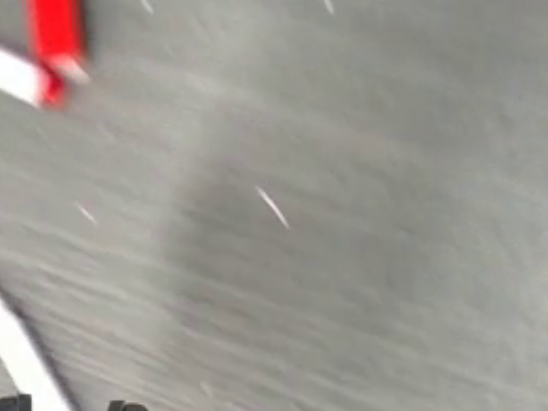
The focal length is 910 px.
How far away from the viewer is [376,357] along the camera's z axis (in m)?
0.239

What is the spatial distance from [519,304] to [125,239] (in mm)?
99

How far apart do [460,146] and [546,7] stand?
35 mm

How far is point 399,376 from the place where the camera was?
240mm

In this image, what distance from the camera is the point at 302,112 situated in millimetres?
235

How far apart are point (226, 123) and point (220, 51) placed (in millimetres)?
18

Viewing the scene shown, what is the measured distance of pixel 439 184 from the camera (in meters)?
0.235

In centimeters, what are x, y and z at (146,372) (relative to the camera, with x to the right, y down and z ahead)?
(-3.5, 4.5, 24.3)

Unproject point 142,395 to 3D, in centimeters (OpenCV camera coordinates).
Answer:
(-3.6, 5.1, 24.3)

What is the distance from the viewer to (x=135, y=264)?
240mm

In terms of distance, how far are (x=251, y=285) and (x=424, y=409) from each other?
0.054m

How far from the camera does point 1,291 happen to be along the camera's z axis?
242mm

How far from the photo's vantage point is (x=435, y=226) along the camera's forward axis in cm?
23.6

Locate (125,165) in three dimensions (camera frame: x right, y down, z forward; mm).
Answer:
(-39, -10, 238)

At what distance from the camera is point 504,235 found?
0.773 ft

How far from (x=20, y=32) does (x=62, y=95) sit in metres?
0.021

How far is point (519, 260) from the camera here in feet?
0.773
